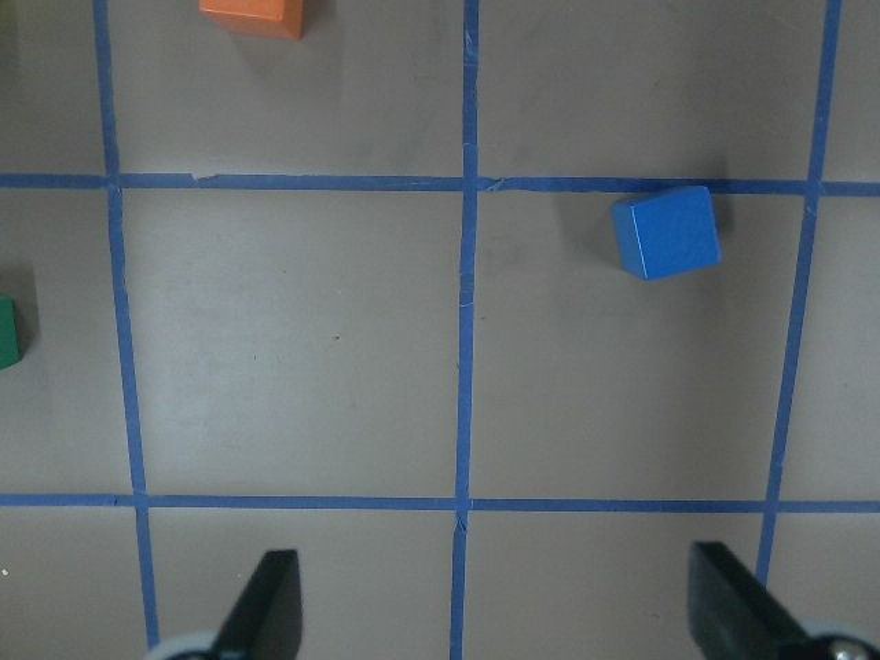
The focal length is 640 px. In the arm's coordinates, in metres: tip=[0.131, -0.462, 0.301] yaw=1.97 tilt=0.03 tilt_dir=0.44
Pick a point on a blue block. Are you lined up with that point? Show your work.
Blue block: pixel (667, 234)
Spot straight below the gripper: (459, 349)
Offset right in the picture ≈ 0.129 m
Offset up in the picture ≈ 0.080 m
Picture right, in the arm's axes = (cos(yaw), sin(yaw)) = (cos(1.97), sin(1.97)) = (-0.389, 0.921)
Picture up, in the arm's axes = (-sin(yaw), cos(yaw)) = (-0.921, -0.389)
Move = offset right × picture right + offset up × picture up = 0.129 × (-0.389, 0.921) + 0.080 × (-0.921, -0.389) = (-0.124, 0.088) m
Target = tip + move = (0.131, -0.462) + (-0.124, 0.088) = (0.007, -0.374) m
Distance to move = √((-0.124)² + 0.088²) = 0.152 m
Lined up (within 0.02 m)? 0.152 ≥ 0.02, so no
